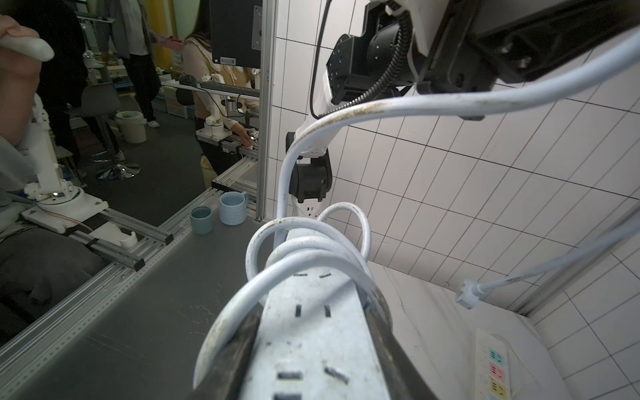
Question: What's the length of the vector from the spot at [500, 246] to the power strip at [311, 339]?
a) 1496 mm
b) 894 mm
c) 534 mm
d) 2503 mm
Answer: b

Question: Report the depth value at the spot at [83, 272].
a) 348 mm
b) 1123 mm
c) 625 mm
Answer: c

Question: Which is nearer to the camera, would you say: the spot at [71, 333] or the power strip at [311, 339]?
a) the spot at [71, 333]
b) the power strip at [311, 339]
Answer: b

Question: farther from camera: the spot at [500, 246] or the spot at [525, 164]?
a) the spot at [525, 164]
b) the spot at [500, 246]
Answer: b

Question: how far between the spot at [197, 44] and the spot at [83, 272]
a) 1779 mm
b) 1129 mm
Answer: b

Question: Based on this photo, what's the distance between the spot at [525, 164] and the spot at [252, 109]?
a) 889 mm
b) 2582 mm
c) 522 mm
d) 1515 mm
Answer: a

